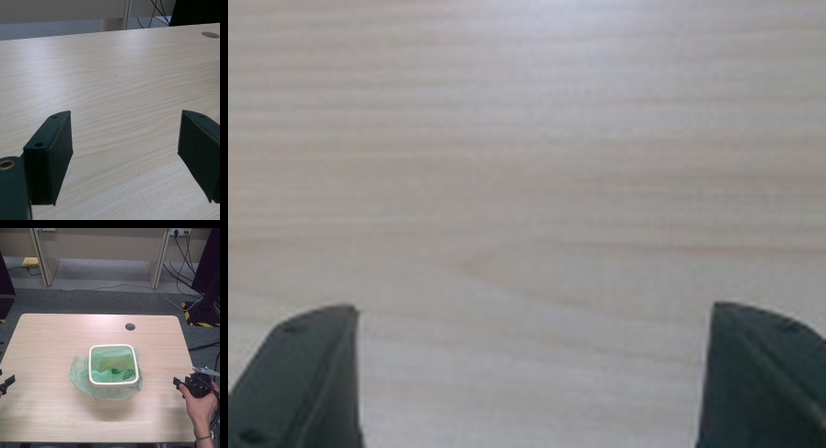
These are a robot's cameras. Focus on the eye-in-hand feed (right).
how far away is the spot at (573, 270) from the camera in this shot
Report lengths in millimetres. It's 194 millimetres away.
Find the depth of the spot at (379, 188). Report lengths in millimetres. Roughly 215 millimetres.
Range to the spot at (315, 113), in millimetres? Roughly 234 millimetres from the viewpoint.
